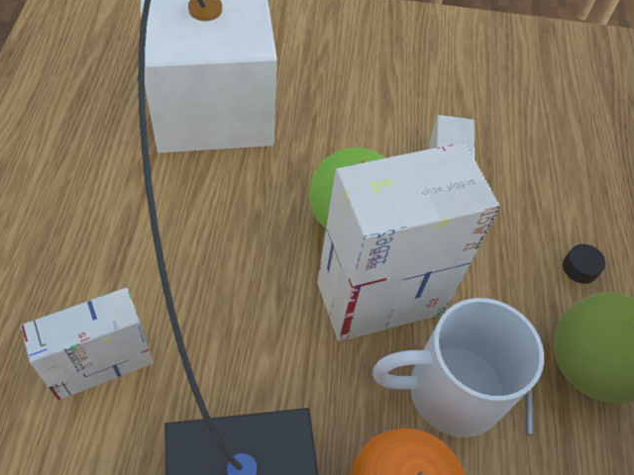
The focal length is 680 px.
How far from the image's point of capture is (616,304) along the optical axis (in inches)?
19.96

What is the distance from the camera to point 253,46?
22.32 inches

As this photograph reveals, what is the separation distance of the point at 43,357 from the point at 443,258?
281mm

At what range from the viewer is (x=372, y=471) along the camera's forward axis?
43.8cm

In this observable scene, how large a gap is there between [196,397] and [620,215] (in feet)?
1.483

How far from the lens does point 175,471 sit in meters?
0.430

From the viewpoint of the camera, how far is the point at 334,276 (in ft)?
1.693

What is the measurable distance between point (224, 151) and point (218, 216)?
0.245 feet

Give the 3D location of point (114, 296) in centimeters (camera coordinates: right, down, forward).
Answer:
(-14.3, 4.2, 47.4)

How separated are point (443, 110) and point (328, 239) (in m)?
0.262

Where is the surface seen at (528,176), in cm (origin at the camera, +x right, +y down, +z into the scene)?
(20.4, -5.9, 66.1)

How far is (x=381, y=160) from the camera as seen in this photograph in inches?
17.78

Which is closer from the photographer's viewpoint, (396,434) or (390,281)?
(396,434)

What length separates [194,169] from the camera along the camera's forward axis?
63.5 centimetres

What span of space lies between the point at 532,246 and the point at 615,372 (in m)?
0.157

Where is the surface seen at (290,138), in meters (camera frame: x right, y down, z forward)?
(-0.026, -0.098, 0.665)

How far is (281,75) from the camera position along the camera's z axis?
2.326 ft

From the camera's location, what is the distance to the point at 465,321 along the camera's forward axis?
511mm

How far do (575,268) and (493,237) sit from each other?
0.073 m
